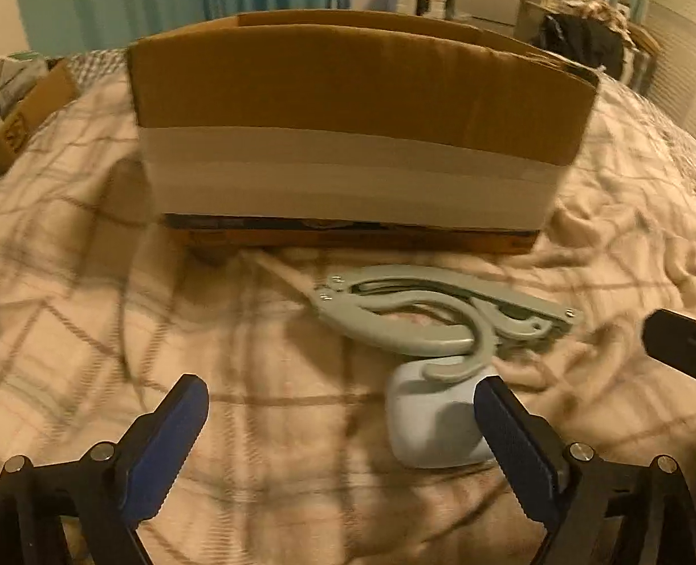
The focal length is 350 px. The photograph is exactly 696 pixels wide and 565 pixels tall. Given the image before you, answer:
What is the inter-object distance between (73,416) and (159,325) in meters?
0.069

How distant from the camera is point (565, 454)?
64 mm

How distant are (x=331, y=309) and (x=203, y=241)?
0.084 metres

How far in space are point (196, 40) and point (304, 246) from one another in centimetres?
11.4

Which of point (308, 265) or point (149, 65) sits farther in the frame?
point (308, 265)

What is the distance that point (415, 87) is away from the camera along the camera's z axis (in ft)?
0.385

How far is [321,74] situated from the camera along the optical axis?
11.4cm

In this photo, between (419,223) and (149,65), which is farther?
(419,223)

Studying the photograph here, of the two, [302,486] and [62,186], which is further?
[62,186]

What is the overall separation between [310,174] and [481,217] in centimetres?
8.6

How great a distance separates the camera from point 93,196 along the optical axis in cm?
17.9

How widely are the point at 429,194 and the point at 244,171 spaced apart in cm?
8.3

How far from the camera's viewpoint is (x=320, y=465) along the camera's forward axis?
0.417 ft

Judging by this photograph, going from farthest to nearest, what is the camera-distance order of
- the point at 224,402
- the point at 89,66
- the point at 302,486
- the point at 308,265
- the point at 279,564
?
the point at 89,66, the point at 308,265, the point at 224,402, the point at 302,486, the point at 279,564

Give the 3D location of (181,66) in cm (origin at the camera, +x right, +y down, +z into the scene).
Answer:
(-6.6, -8.6, 10.9)

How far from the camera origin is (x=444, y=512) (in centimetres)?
10.5

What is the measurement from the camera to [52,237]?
0.528 ft

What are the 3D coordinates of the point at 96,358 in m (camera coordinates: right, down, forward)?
(-0.132, 0.040, 0.147)

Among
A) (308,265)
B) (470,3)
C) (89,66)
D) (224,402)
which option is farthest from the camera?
(470,3)

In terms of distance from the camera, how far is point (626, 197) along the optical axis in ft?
0.737

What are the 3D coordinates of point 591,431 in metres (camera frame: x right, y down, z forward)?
(0.098, 0.060, 0.106)

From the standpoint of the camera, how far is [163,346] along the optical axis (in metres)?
0.160

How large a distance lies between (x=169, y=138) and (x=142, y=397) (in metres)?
0.119
